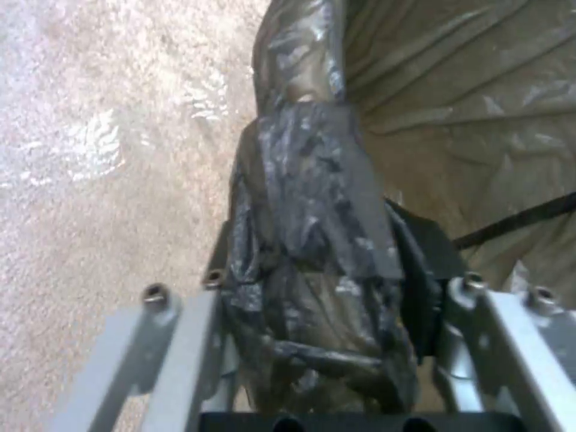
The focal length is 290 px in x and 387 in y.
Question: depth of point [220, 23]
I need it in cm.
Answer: 35.8 cm.

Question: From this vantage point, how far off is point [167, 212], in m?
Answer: 0.299 m.

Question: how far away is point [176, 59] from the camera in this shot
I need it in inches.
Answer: 13.0 in.

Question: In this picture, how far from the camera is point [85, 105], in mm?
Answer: 288 mm.

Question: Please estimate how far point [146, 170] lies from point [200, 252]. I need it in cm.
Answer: 8.3 cm.

